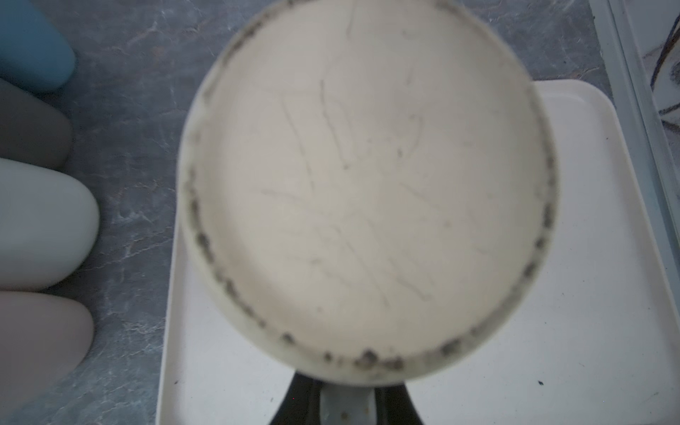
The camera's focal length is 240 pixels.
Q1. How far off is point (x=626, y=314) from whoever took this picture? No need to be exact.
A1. 188mm.

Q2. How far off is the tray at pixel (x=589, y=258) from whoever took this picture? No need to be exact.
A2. 197mm.

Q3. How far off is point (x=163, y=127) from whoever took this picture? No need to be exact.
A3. 232mm.

